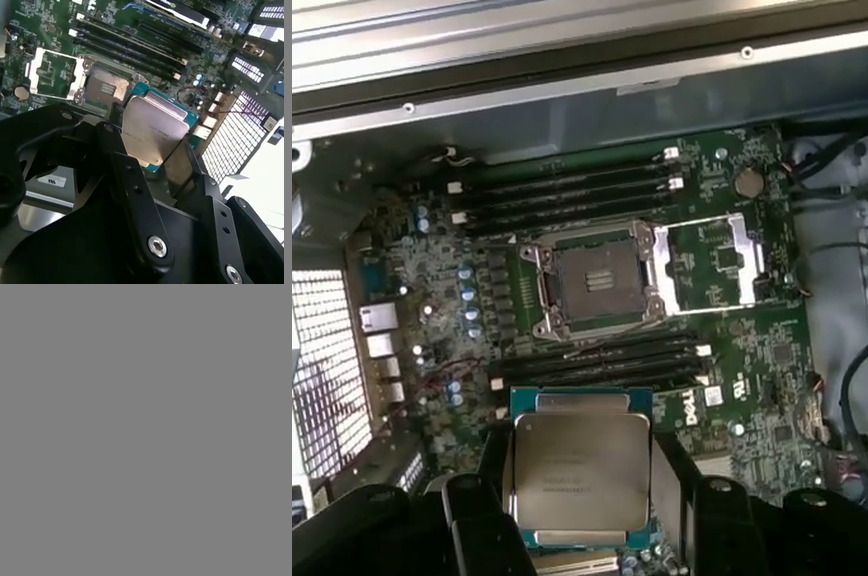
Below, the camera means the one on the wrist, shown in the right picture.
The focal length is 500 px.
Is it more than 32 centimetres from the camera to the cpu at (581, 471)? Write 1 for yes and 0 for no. 0
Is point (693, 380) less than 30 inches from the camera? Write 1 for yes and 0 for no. 1
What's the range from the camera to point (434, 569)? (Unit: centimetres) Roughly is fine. Roughly 10 centimetres from the viewpoint.
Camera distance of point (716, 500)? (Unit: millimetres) Somewhere near 104 millimetres.
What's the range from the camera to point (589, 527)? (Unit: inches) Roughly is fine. Roughly 6 inches from the viewpoint.
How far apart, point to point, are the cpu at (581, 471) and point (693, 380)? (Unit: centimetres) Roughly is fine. That's roughly 21 centimetres.
